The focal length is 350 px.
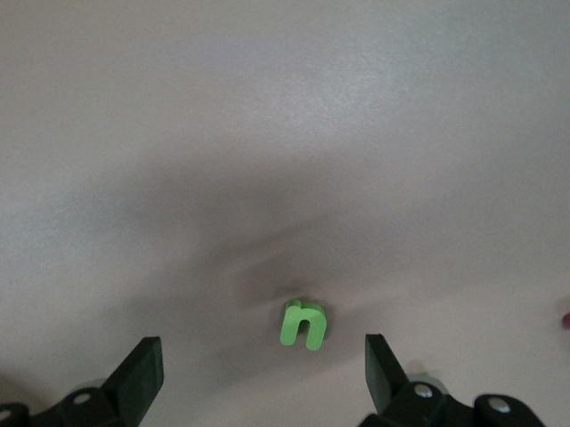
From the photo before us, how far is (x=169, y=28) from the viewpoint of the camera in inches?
6.46

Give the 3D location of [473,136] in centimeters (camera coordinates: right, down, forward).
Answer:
(9.5, -4.0, 17.4)

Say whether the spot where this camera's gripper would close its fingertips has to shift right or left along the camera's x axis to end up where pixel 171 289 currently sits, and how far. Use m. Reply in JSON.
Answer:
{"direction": "left", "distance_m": 0.053}

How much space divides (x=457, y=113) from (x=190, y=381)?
0.682 ft

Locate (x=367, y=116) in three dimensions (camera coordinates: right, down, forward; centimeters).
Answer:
(4.0, -4.9, 17.2)

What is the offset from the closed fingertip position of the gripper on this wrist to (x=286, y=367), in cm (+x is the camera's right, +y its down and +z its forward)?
(1.0, 2.9, 3.6)

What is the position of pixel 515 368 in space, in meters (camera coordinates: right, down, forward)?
(0.133, 0.090, 0.200)

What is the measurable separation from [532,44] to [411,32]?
5.9 cm

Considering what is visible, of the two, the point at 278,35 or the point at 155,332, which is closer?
the point at 278,35

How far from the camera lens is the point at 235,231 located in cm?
18.4

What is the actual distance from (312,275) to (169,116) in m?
0.11

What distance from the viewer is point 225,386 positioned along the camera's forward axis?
20.2 cm

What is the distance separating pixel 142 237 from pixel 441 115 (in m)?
0.17

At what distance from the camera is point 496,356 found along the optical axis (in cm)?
19.8

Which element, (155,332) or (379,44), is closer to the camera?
(379,44)

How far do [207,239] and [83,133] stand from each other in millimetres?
83

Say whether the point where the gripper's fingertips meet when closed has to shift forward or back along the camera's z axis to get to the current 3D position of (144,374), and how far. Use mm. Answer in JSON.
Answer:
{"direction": "back", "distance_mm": 34}

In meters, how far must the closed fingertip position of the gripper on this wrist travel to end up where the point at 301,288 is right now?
0.04

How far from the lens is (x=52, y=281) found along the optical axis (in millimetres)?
189

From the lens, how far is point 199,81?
16.9cm

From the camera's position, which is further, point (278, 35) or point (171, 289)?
point (171, 289)

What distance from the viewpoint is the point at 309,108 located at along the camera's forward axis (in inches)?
6.74

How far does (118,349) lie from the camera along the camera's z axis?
197mm

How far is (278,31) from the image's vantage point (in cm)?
16.4

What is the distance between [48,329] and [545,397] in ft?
0.96
